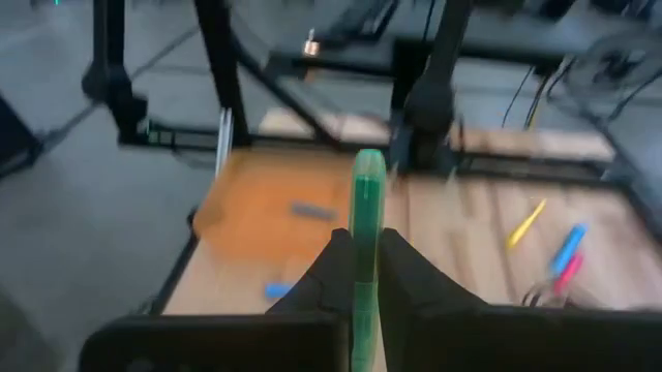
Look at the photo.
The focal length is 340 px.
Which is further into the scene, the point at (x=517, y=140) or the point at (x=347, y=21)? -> the point at (x=347, y=21)
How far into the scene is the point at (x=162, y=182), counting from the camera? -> approx. 187.1 centimetres
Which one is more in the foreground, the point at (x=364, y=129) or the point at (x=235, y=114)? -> the point at (x=235, y=114)
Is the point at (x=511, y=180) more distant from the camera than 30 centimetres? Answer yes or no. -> yes
